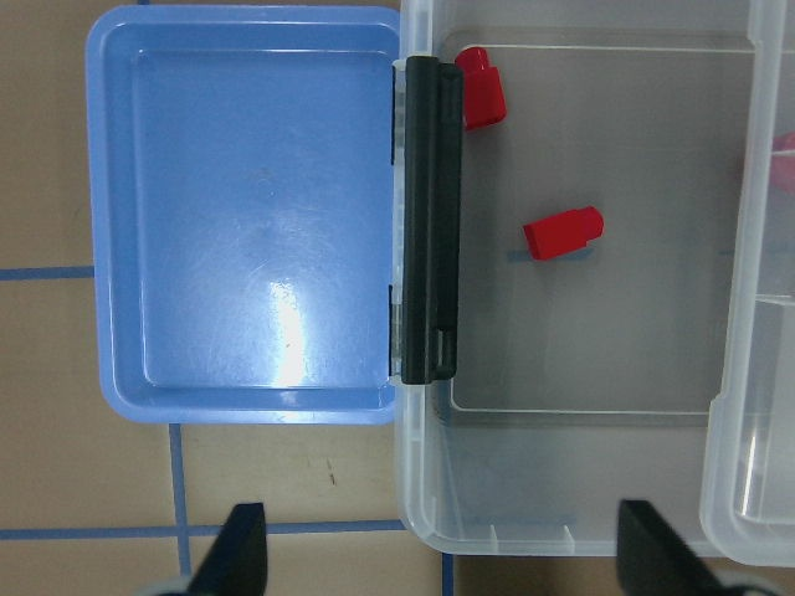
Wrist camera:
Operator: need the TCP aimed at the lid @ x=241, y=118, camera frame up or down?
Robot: up
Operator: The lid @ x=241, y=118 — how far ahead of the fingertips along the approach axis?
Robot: approximately 0.338 meters
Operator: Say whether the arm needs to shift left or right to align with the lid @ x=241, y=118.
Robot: left
